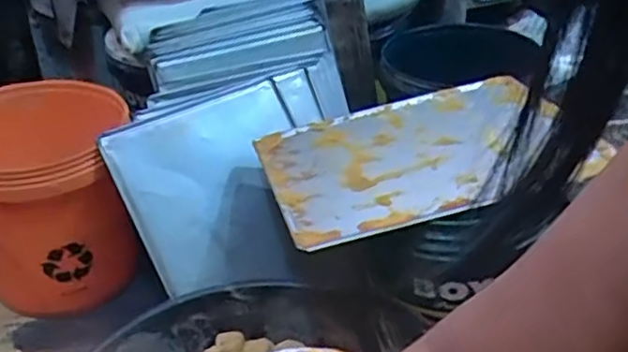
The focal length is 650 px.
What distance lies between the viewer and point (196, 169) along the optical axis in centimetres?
104.6

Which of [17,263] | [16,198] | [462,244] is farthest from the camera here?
[17,263]

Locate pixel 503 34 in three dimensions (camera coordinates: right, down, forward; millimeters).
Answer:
(405, -303, 1392)

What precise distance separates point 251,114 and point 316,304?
347 millimetres

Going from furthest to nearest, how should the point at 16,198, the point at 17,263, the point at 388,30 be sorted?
the point at 388,30 → the point at 17,263 → the point at 16,198

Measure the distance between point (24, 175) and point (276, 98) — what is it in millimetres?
417

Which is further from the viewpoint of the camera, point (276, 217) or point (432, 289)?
point (276, 217)

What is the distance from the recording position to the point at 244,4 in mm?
1171

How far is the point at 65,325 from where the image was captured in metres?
1.132

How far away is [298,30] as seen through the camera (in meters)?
1.172

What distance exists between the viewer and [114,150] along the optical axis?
3.248ft

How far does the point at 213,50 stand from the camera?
114.9cm

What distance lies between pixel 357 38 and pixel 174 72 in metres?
0.359

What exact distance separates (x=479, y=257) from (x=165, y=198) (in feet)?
1.557

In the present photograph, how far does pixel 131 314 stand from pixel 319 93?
525 mm

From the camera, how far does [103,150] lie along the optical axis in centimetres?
99.5

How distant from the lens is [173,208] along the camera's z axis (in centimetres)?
101.1

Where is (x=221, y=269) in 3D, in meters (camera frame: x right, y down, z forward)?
(-0.149, 0.151, 1.055)

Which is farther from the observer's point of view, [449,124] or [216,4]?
[216,4]

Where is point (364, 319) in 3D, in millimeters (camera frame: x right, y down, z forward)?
(71, 203, 918)

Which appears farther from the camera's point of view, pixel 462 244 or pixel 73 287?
pixel 73 287

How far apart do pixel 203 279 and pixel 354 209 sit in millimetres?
331

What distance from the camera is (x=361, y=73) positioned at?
127.5 centimetres
